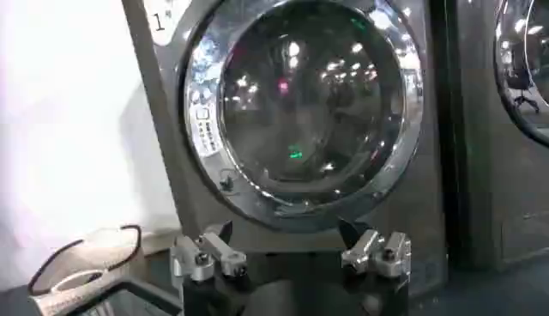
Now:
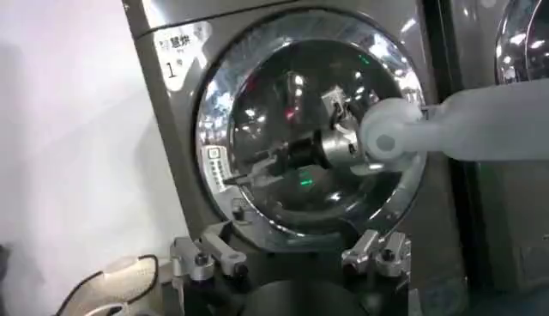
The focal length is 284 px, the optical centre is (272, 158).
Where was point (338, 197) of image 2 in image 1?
[329, 168]
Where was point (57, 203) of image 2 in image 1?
[35, 169]
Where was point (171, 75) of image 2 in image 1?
[159, 27]
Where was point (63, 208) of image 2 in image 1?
[41, 174]
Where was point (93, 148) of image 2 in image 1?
[74, 112]
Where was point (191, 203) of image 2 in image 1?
[176, 167]
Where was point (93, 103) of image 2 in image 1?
[74, 64]
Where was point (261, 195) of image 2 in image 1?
[251, 162]
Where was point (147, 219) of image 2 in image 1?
[130, 189]
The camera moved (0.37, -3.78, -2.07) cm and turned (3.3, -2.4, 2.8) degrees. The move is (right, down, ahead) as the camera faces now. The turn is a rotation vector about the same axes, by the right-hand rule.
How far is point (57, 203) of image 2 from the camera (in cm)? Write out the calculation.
Match in image 1: (35, 169)
Lens distortion: small
With the camera's turn undone = (35, 169) rotated by (-3.3, 2.4, -2.8) degrees = (55, 196)
Parallax in y = 196 - 203 = -7 px, too small to triangulate
Depth ≈ 131.4 cm
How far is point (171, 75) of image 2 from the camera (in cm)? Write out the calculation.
Match in image 1: (159, 27)
Lens distortion: small
With the camera's turn undone = (159, 27) rotated by (-3.3, 2.4, -2.8) degrees = (169, 53)
Parallax in y = 53 - 75 = -22 px
Pixels from centre = 53 - 158 = -105 px
Depth = (focal length * move down - pixels from centre * move ahead) / parallax = (284 * (-3.78) - (-105) * (-2.07)) / (-22) = (-1073.52 - 217.35) / (-22) = -1290.87 / (-22) = 58.7 cm
